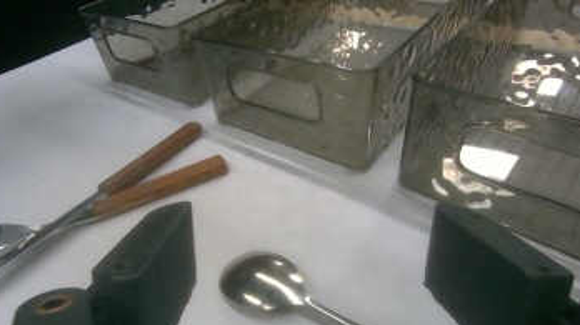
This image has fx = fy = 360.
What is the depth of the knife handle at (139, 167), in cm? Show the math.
True span ≈ 9.6 cm
Edge pixels: (105, 192), (201, 125)
Apparent span = √((201 − 105)² + (192 − 125)²) = 117 px
Depth = focal length × true span / apparent span = 360 × 9.6 / 117 = 29.5 cm
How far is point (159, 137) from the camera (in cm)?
32.4
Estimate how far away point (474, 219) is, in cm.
8.9
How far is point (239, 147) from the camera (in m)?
0.30
